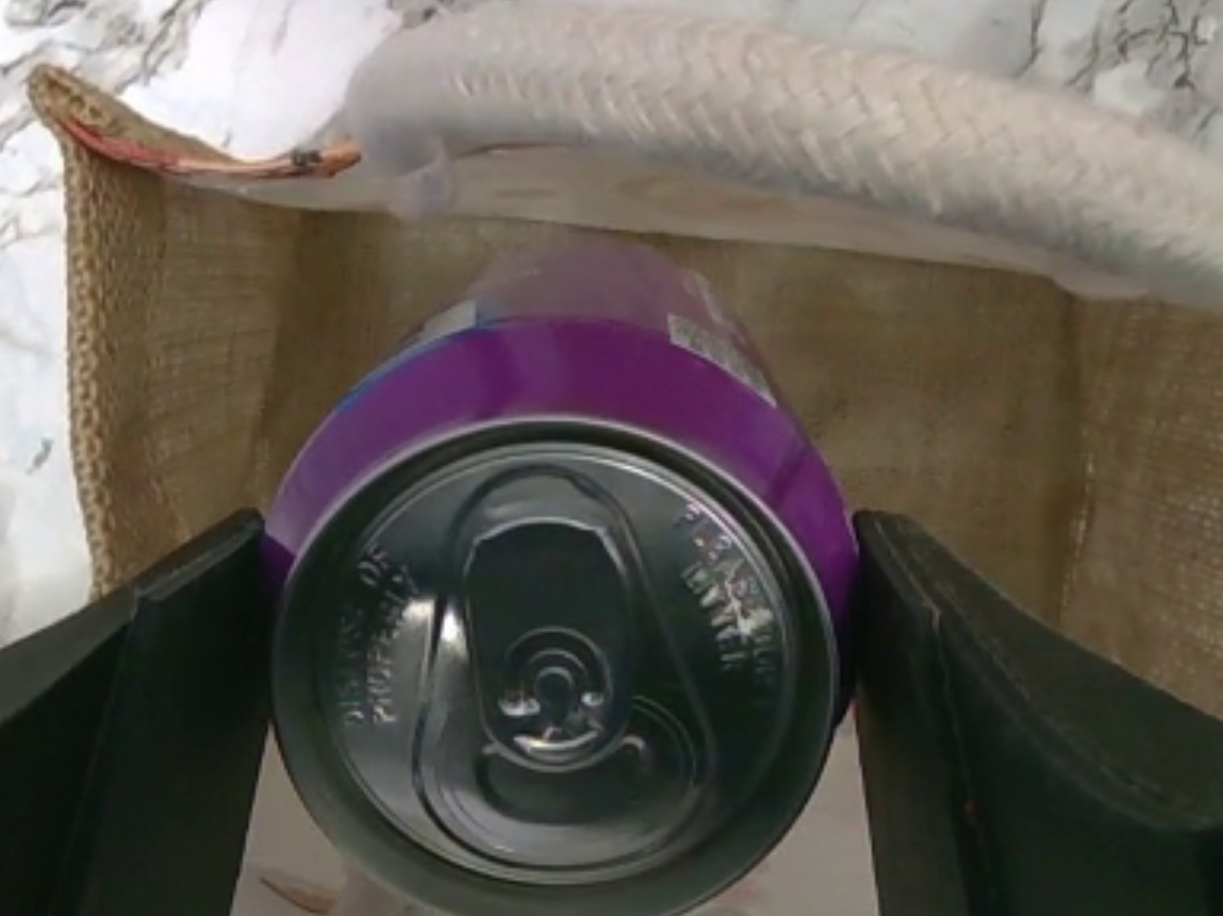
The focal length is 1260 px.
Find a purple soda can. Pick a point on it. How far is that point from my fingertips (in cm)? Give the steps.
Where the fingertips would meet: pixel (567, 543), depth: about 14.9 cm
Purple soda can: pixel (563, 553), depth: about 11.6 cm
Forward = object depth - fingertip depth = 11.6 - 14.9 = -3.3 cm
Right of the fingertips: about 0.1 cm
Down from the fingertips: about -0.3 cm
Total distance = sqrt(forward^2 + right^2 + down^2) = sqrt((-3.3)^2 + 0.1^2 + (-0.3)^2) = 3.3 cm
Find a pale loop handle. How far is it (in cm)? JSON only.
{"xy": [1116, 209], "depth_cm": 8.3}
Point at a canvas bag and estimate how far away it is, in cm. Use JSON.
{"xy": [1138, 371], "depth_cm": 26.3}
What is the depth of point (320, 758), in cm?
12.3
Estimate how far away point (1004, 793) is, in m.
0.08
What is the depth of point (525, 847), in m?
0.12
